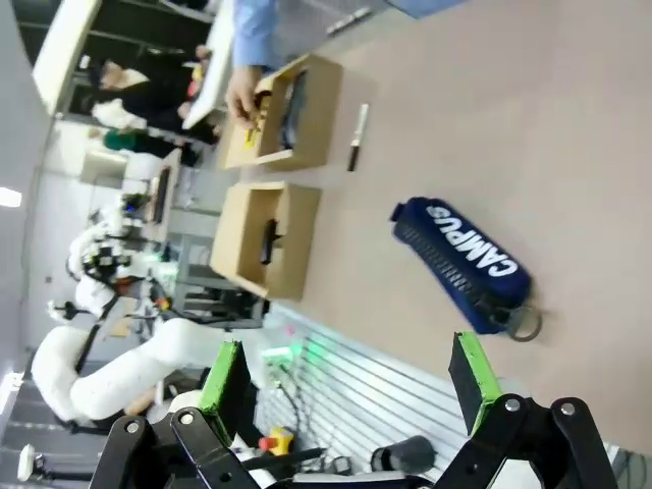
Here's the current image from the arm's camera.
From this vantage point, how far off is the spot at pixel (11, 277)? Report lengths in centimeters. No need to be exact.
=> About 375 cm
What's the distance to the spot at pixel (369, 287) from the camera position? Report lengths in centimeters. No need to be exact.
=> About 63 cm
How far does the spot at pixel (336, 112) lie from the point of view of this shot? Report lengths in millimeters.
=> About 767 mm
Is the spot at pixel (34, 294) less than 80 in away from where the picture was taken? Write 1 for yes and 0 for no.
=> 0
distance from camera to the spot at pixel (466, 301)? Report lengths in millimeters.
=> About 382 mm
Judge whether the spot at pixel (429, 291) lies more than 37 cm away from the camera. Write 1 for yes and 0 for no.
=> 1
